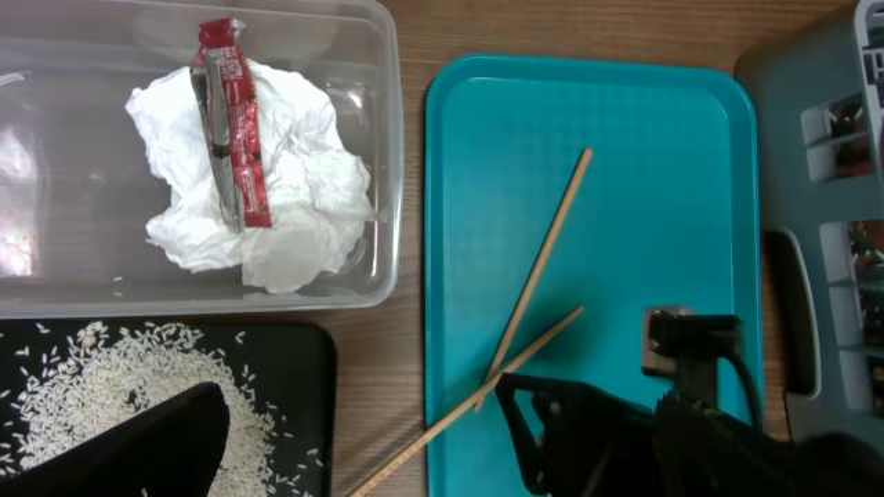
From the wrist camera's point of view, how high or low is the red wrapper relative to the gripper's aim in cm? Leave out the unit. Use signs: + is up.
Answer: 7.2
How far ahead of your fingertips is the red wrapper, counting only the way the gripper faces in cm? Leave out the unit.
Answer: 20.8
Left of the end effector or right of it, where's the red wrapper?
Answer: left
